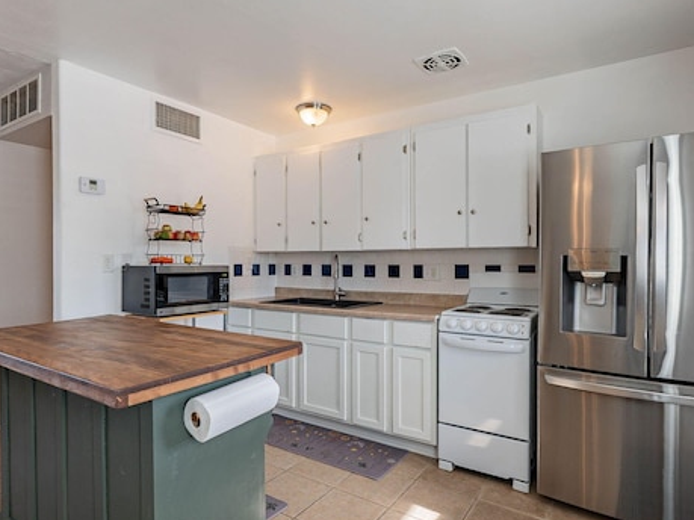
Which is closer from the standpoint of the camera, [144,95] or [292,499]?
[292,499]

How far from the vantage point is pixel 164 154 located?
10.9ft

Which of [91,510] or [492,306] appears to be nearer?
[91,510]

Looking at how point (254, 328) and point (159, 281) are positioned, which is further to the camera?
point (254, 328)

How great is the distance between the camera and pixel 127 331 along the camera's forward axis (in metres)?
1.97

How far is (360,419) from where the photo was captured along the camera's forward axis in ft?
9.96

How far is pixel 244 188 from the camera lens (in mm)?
4004

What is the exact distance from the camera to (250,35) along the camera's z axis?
7.92 feet

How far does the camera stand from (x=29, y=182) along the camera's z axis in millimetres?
3415

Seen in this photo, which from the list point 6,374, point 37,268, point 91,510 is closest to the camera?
point 91,510

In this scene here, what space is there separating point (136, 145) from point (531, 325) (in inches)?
111

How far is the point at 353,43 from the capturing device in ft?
8.25

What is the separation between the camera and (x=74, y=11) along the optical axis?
216 centimetres

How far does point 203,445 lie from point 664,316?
1.98 m

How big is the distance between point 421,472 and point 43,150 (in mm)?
3626

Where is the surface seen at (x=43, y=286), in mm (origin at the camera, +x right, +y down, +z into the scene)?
(-2420, 210, 3529)

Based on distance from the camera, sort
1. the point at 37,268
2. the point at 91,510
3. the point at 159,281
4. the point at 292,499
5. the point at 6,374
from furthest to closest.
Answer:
the point at 37,268, the point at 159,281, the point at 292,499, the point at 6,374, the point at 91,510

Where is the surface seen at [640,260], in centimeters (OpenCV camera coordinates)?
(132, 0, 207)

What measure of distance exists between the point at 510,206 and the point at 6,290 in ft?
11.9

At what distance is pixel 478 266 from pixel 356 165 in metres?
1.19

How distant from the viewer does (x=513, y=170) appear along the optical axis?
9.30 ft

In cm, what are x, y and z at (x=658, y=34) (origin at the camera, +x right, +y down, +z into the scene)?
(166, -121, 245)

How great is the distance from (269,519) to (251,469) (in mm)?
716
